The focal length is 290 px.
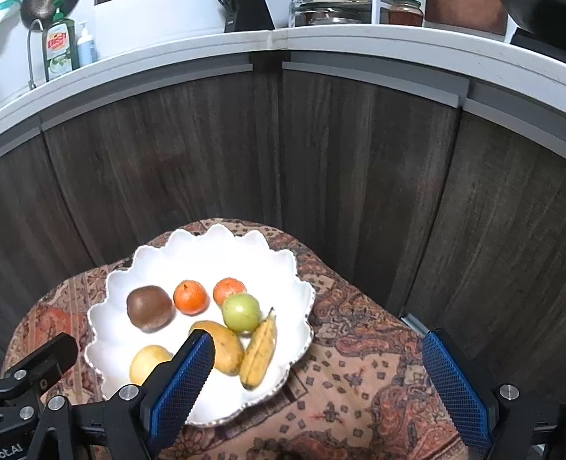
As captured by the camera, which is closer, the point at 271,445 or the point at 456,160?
the point at 271,445

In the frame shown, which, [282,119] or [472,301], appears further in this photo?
[282,119]

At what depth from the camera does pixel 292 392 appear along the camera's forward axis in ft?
0.936

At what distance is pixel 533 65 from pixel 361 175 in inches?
11.07

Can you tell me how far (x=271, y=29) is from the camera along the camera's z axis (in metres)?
0.842

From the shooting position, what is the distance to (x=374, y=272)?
0.446 m

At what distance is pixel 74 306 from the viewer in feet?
1.276

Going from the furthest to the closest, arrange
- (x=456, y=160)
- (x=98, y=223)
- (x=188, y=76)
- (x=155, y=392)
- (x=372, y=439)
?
(x=98, y=223)
(x=188, y=76)
(x=456, y=160)
(x=372, y=439)
(x=155, y=392)

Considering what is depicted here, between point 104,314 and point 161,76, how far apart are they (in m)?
0.376

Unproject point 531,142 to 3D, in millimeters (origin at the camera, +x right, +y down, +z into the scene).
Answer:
(213, -83, 176)

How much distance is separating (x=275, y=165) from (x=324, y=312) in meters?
0.372

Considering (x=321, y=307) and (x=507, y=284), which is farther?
(x=321, y=307)

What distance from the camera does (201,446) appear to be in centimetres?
23.4

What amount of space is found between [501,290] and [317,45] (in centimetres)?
40.0

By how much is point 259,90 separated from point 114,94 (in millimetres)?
272

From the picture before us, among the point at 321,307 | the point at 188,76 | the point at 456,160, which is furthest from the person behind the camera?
the point at 188,76

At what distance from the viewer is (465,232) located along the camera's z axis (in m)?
0.277

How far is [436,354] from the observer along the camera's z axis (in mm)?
88

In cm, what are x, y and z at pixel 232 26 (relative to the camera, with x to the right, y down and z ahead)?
(-18.9, -68.1, 78.8)

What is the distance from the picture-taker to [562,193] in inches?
6.34

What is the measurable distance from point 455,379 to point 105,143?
542 millimetres

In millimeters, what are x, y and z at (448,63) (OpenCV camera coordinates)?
(147, -160, 205)

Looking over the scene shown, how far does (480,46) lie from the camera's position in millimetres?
168
